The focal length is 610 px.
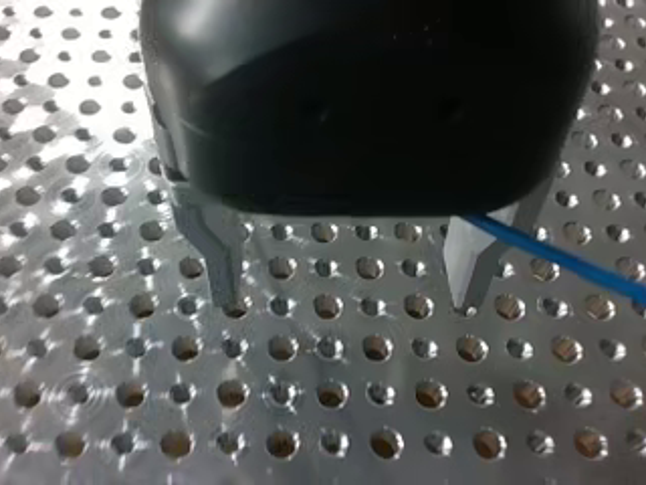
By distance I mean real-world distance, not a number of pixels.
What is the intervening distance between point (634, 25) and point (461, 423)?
20.4 centimetres

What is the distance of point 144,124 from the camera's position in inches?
9.00

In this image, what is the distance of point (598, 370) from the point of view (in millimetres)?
184

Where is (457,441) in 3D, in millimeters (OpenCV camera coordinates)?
(37, 55, 170)

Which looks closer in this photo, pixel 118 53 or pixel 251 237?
pixel 251 237

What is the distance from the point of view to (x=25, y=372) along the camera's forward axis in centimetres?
17.3

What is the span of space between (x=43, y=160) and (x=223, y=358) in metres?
0.10

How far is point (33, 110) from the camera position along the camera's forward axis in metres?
0.23

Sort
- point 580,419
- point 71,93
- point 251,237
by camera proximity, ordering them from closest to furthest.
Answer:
point 580,419 < point 251,237 < point 71,93

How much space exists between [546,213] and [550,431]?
7.7cm

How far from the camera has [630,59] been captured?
0.862 ft

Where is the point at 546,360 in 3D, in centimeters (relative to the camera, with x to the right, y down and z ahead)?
(6.7, 3.5, 18.5)

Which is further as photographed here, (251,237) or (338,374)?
(251,237)

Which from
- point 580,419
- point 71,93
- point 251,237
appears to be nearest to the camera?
point 580,419

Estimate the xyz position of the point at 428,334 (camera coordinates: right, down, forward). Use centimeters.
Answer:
(3.2, 2.8, 18.7)

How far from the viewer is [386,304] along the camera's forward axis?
0.631ft

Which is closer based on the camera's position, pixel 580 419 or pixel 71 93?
pixel 580 419

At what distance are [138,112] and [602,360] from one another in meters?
0.18

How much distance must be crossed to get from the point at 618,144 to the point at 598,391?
105 millimetres

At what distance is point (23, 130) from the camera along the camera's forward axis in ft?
0.73

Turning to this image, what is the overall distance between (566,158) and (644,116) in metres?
0.05

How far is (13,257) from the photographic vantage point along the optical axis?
19.4 cm

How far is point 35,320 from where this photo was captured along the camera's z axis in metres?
0.18
